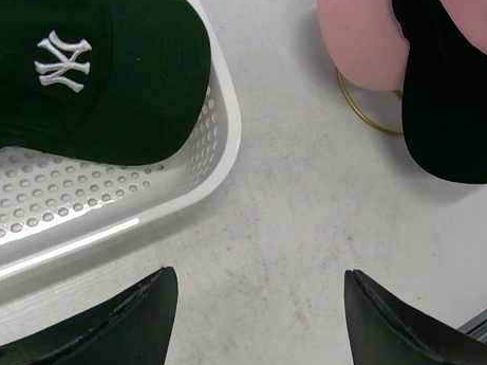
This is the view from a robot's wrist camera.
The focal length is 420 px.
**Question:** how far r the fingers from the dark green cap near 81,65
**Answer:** 20.6 centimeters

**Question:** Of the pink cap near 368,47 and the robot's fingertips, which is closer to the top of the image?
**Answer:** The pink cap near 368,47

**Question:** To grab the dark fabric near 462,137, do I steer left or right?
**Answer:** Right

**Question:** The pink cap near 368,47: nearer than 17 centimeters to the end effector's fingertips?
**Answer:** No

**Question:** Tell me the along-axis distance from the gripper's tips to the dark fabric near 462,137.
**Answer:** 24.2 centimeters

